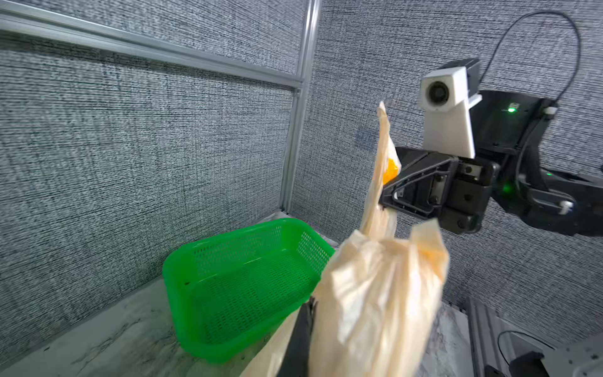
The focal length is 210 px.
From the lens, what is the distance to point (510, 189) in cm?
24.4

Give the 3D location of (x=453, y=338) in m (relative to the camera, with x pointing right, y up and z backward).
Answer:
(0.369, -0.346, -0.532)

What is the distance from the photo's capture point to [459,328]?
0.559m

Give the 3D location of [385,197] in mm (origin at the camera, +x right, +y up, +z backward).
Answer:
(70, -5, -190)

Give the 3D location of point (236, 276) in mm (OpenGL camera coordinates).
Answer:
(-187, -204, -546)

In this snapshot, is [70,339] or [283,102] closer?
[70,339]

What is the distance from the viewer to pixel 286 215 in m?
0.858

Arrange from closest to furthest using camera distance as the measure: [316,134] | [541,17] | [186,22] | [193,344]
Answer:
[193,344] → [186,22] → [541,17] → [316,134]

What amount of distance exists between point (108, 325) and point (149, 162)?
0.997 feet

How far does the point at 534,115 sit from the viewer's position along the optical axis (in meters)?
0.221

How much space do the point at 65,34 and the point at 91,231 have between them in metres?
0.306

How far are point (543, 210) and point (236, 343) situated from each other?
441 millimetres

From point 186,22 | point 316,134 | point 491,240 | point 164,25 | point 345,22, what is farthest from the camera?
point 316,134

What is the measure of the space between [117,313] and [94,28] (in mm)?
468

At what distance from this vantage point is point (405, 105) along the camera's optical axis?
2.017 ft

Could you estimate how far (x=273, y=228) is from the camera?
62.1cm

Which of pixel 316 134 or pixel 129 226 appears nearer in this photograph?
pixel 129 226

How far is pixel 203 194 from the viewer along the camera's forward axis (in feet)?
1.907

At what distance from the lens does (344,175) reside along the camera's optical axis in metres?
0.767

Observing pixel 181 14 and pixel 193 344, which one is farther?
pixel 181 14

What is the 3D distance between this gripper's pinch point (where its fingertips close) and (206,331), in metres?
0.440

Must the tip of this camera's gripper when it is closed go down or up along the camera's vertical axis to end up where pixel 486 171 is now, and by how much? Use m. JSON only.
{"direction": "up", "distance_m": 0.069}

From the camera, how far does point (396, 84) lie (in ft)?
2.010

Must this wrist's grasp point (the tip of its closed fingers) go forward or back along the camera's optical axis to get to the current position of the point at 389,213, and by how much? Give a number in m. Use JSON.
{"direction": "forward", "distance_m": 0.107}

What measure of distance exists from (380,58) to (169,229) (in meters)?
0.728

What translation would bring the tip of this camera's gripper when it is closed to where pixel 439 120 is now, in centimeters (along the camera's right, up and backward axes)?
(13.2, 11.7, -11.5)

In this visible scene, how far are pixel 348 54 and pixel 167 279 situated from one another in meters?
0.728
